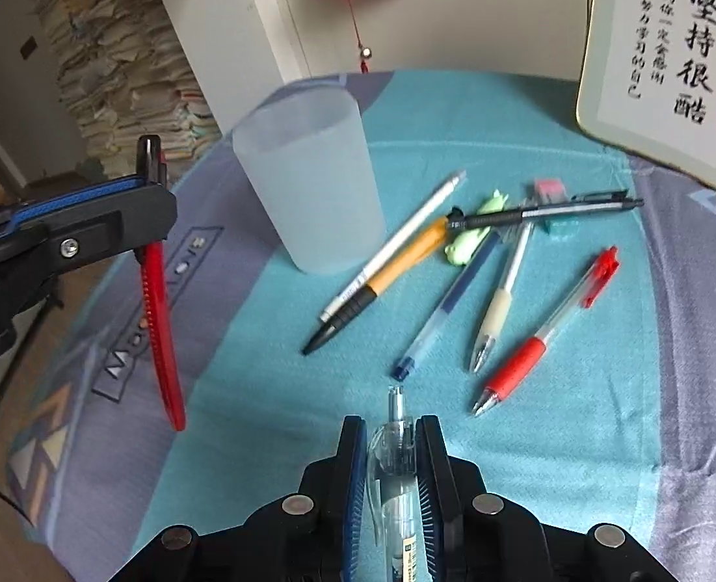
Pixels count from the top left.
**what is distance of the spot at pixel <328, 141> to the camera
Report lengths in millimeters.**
Depth: 189 millimeters.

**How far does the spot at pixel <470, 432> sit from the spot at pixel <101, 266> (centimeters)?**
158.1 centimeters or so.

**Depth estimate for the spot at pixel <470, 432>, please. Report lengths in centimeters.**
The camera is 17.0 centimeters from the spot at pixel <470, 432>.

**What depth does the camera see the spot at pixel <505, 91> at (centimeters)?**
I'd estimate 36.7 centimeters.

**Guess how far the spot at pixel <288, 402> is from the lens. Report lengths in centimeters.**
That's 20.3 centimeters.

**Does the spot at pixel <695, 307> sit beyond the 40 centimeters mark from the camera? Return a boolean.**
False

